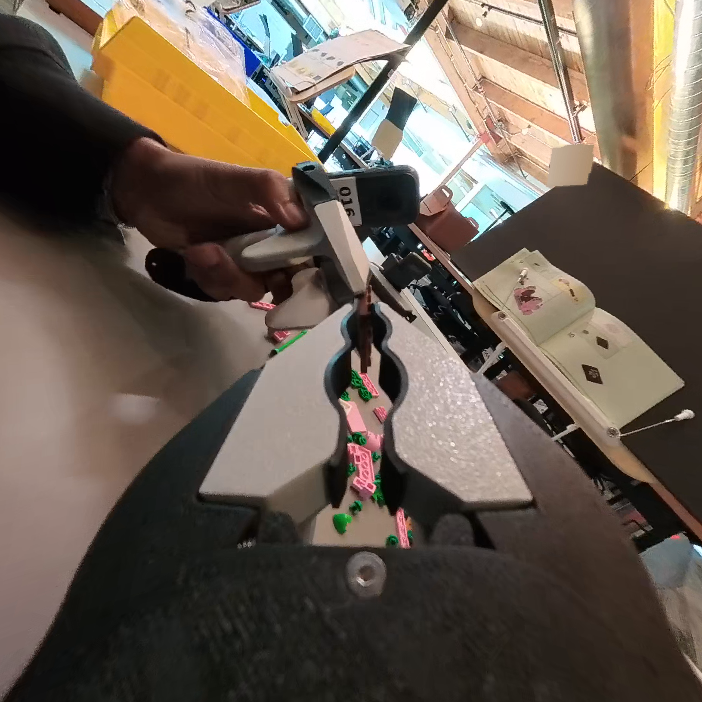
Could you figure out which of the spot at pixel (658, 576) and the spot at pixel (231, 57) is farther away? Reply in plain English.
Farther: the spot at pixel (658, 576)
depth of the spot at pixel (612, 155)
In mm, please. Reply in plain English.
It's roughly 3452 mm from the lens.
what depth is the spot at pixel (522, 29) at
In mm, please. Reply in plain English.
Close to 4426 mm.
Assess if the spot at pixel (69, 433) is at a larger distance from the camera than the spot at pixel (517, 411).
yes
